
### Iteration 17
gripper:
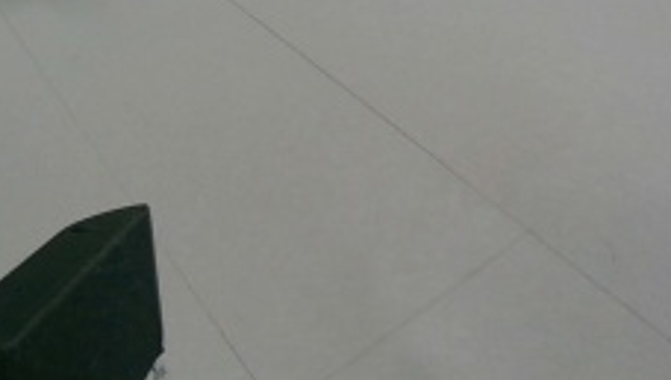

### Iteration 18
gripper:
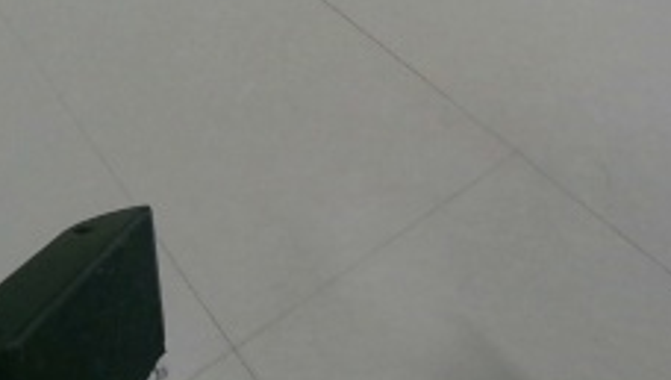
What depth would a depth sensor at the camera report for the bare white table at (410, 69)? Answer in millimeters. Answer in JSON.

{"estimate_mm": 204}

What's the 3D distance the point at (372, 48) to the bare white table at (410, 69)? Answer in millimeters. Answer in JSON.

{"estimate_mm": 16}

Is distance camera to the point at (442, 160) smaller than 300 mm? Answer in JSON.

{"estimate": true}

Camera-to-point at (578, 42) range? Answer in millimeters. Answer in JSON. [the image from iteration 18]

{"estimate_mm": 204}

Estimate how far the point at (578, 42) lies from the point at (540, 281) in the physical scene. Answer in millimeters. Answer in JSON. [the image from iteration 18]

{"estimate_mm": 90}

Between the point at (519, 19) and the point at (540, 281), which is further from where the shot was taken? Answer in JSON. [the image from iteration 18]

{"estimate": "point at (519, 19)"}

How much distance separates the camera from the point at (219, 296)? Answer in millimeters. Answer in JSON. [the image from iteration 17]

{"estimate_mm": 198}

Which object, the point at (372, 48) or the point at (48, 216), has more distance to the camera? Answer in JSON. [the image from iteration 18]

{"estimate": "point at (372, 48)"}

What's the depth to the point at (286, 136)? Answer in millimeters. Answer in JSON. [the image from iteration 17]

{"estimate_mm": 242}

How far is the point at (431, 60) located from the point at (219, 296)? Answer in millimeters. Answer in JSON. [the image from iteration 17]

{"estimate_mm": 130}

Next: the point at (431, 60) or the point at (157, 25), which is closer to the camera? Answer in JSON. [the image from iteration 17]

{"estimate": "point at (431, 60)"}

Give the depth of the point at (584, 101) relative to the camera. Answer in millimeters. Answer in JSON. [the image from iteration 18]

{"estimate_mm": 189}

